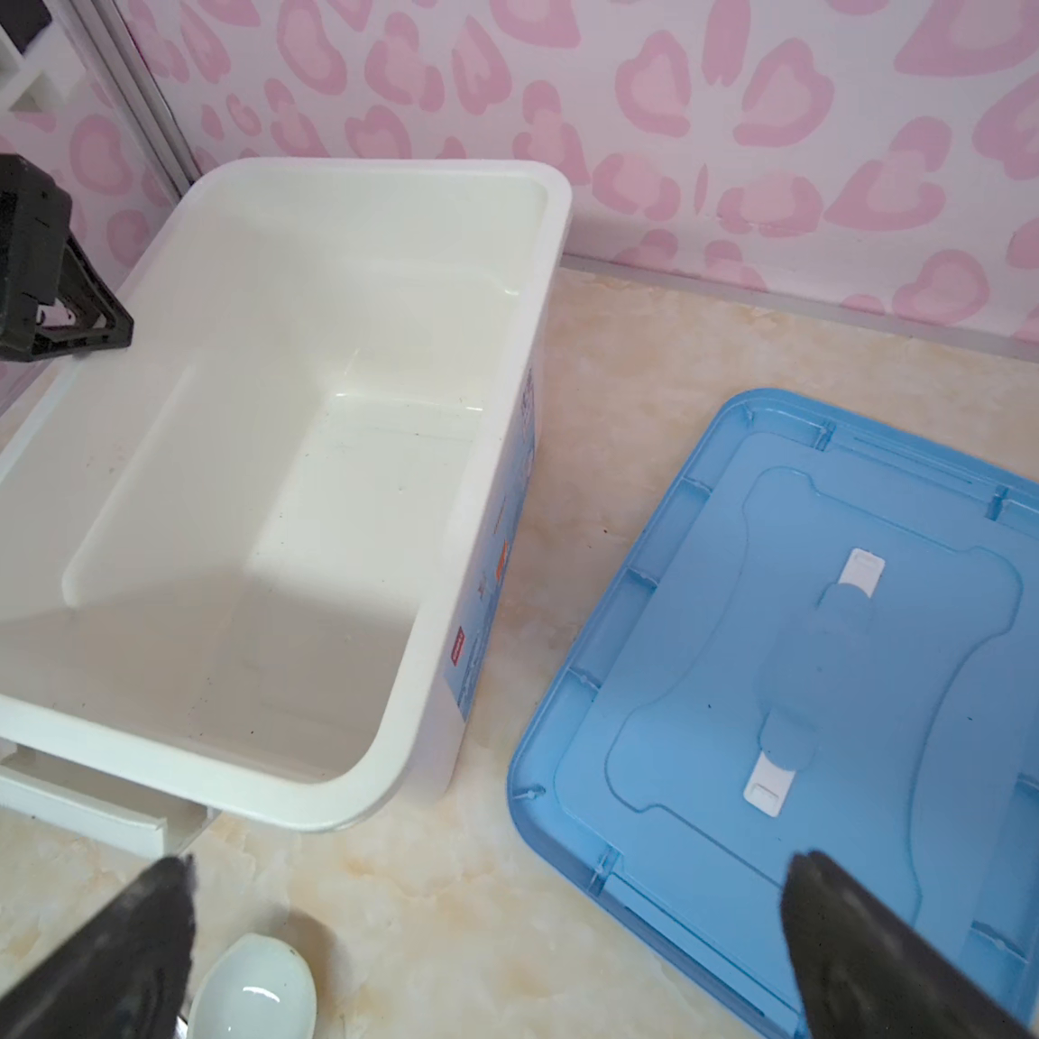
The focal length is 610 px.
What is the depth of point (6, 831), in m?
0.379
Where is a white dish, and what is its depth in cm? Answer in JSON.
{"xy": [252, 1012], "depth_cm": 30.4}
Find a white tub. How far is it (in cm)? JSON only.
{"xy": [198, 602], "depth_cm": 39.8}
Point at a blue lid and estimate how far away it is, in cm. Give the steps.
Pixel: (842, 670)
Edge pixels: (724, 1003), (950, 450)
Size in the image = sqrt((950 - 724)^2 + (1003 - 450)^2) = 597 px
Real size: about 33.7 cm
Depth = focal length * real size / size in the image = 610 * 33.7 / 597 = 34.4 cm
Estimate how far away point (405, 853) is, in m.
0.340
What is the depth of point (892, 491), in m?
0.391
